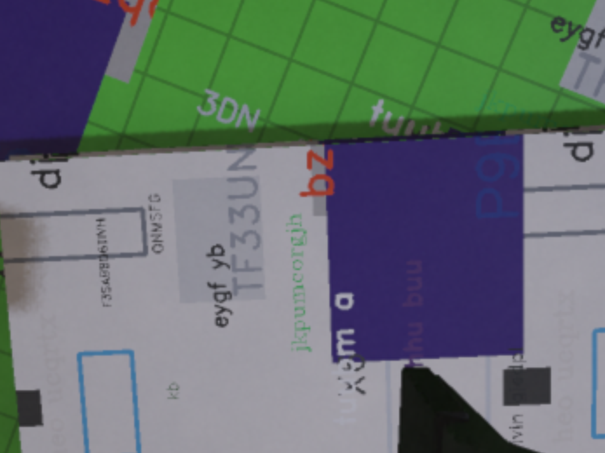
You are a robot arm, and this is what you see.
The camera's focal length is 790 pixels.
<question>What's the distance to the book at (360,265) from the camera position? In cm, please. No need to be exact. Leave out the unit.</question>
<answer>22</answer>
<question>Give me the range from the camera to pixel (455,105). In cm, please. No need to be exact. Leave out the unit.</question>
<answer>23</answer>
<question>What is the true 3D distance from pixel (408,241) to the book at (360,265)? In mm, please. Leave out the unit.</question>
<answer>15</answer>
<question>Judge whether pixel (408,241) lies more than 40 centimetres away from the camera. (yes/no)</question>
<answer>no</answer>
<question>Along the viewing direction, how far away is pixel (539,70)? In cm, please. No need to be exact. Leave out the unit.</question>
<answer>23</answer>
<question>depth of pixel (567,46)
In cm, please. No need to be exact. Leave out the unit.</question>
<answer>23</answer>
